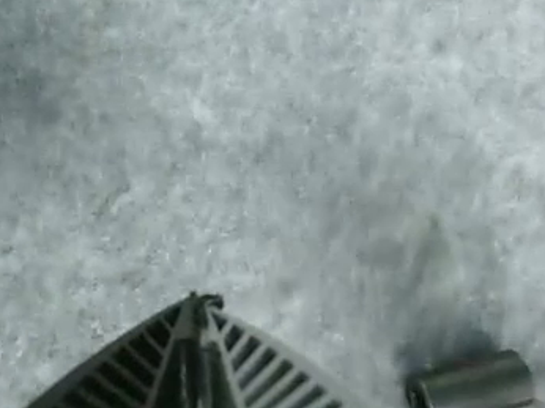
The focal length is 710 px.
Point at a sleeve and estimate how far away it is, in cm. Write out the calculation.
Pixel: (470, 391)
Edge pixels: (409, 404), (531, 374)
Apparent span = sqrt((531 - 409)**2 + (404 - 374)**2) = 126 px
Real span ~ 3.5 cm
Depth = focal length * real span / apparent span = 710 * 3.5 / 126 = 19.7 cm
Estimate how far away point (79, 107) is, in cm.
21.4
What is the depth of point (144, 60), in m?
0.22
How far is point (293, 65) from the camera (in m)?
0.22
